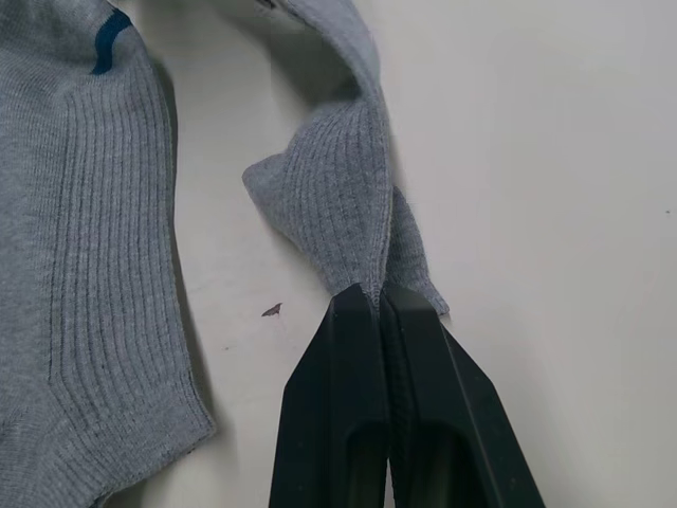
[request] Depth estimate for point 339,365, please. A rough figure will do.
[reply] 7 centimetres.
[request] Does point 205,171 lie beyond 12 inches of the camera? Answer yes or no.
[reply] No.
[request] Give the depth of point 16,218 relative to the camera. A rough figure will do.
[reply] 14 centimetres.
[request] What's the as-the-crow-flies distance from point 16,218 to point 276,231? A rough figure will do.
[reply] 9 centimetres.
